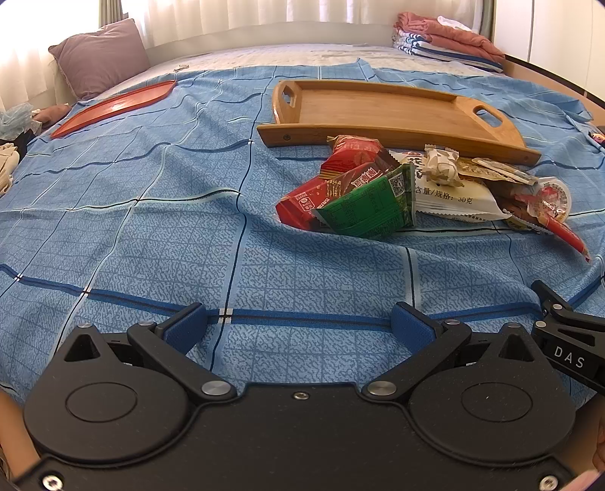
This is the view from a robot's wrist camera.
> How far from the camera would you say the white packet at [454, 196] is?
I'd say 0.19m.
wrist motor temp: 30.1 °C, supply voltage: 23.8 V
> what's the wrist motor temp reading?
The wrist motor temp reads 30.1 °C.
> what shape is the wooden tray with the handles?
roughly rectangular
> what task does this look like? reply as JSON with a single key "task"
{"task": "probably picking up the snack packets and putting them on the wooden tray"}
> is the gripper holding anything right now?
No, there's nothing between the gripper's jaws.
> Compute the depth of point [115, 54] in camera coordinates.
Maybe 0.93m.
